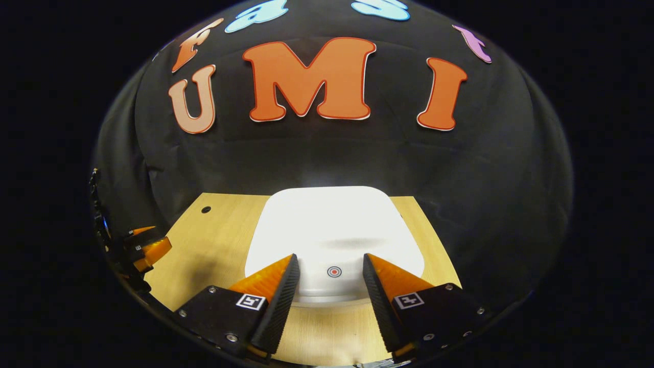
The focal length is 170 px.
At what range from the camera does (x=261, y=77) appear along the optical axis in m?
0.31

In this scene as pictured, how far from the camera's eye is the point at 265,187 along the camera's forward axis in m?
0.62

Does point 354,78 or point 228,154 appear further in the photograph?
point 228,154

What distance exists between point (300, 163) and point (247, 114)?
0.25 metres

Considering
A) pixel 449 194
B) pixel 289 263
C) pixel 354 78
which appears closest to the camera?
pixel 289 263

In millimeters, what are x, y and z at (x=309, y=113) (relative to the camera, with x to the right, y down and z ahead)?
(-49, -232, 398)

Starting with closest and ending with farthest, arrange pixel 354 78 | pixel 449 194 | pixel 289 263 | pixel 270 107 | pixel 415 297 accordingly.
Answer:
pixel 415 297 < pixel 289 263 < pixel 354 78 < pixel 270 107 < pixel 449 194

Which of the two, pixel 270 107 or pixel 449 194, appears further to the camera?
pixel 449 194

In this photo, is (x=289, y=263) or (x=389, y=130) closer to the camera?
(x=289, y=263)

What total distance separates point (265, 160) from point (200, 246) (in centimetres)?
44.7

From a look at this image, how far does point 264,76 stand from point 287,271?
469 millimetres

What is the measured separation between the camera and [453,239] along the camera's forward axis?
2.144 feet

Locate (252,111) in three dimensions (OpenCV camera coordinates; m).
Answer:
(-0.218, -0.253, 0.385)

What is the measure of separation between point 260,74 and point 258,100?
9.0cm

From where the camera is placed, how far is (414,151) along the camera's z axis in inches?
18.72

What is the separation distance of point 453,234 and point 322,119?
0.88 m

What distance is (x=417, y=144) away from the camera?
0.46 metres

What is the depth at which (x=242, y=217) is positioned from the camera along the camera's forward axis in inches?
22.13

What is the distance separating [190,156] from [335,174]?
0.61 meters

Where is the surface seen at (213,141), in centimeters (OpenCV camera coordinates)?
(-40.9, -19.0, 45.8)

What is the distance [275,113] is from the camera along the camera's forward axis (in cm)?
39.6

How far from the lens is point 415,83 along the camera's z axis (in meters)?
0.30

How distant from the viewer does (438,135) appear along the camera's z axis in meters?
0.42
